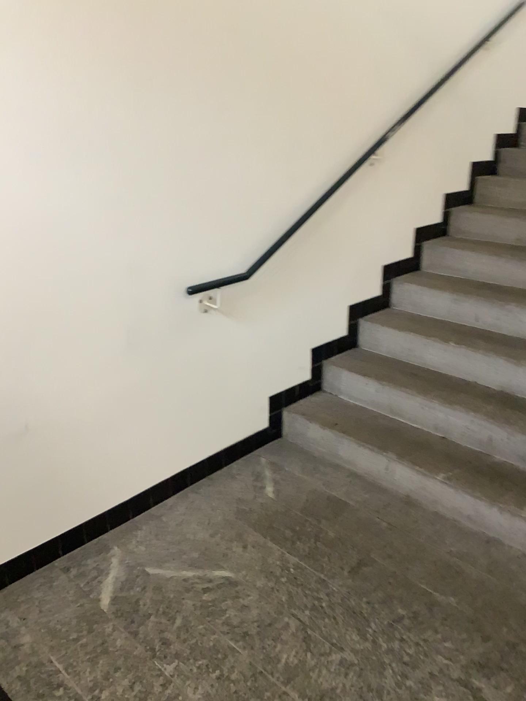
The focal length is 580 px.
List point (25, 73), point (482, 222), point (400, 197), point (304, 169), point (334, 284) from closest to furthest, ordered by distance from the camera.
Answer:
point (25, 73), point (304, 169), point (334, 284), point (400, 197), point (482, 222)

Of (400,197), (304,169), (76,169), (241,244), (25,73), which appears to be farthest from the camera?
(400,197)

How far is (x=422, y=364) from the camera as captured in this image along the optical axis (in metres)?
2.90

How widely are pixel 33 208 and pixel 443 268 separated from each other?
2.32 metres

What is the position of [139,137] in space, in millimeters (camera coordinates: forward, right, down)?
(1938, -405, -683)

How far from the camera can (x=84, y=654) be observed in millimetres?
1718

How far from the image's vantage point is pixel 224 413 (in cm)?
260

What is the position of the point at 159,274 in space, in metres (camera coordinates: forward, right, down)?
(2.14, -0.38, -0.25)

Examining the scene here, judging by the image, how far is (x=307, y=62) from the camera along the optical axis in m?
2.42

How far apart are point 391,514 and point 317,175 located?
59.1 inches

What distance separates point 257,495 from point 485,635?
1000 mm

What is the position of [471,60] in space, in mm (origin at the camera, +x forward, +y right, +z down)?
(3383, 1211, -1635)

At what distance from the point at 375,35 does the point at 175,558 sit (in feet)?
7.92

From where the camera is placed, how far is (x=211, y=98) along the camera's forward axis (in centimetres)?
211

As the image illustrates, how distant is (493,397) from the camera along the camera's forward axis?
2.59 meters

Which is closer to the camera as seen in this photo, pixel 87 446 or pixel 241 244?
pixel 87 446

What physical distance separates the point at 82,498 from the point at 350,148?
1950mm

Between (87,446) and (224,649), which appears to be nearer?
(224,649)

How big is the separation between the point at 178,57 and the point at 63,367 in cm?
111

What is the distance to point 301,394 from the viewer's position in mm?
2928

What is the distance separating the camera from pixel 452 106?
335 centimetres

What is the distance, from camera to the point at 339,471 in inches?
103

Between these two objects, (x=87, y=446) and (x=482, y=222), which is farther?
(x=482, y=222)
